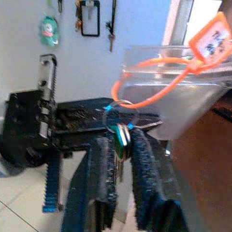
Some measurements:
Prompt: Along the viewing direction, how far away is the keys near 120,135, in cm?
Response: 10.3 cm

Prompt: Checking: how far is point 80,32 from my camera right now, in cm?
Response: 65.1 cm

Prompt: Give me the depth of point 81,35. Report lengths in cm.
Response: 65.1 cm

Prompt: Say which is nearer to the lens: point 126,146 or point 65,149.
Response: point 126,146

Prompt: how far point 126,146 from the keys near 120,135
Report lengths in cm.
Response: 0.8 cm

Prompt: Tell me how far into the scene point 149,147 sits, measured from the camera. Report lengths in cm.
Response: 9.1 cm

